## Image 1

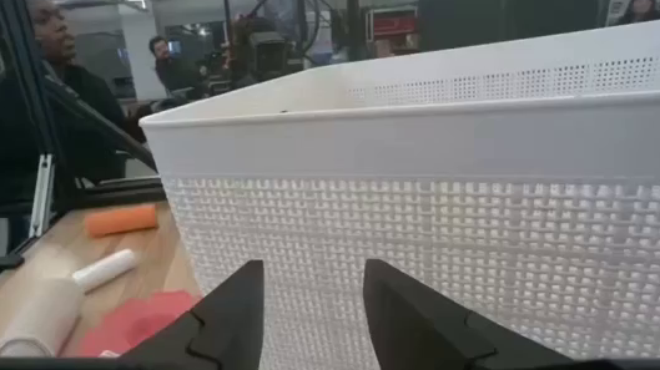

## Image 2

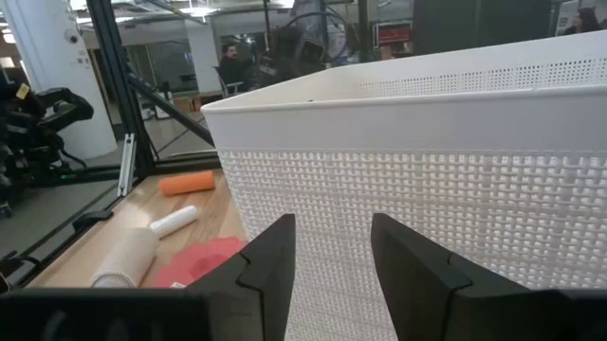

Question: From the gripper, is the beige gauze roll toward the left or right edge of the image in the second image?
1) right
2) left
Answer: 2

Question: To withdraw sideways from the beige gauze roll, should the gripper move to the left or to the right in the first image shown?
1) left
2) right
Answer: 2

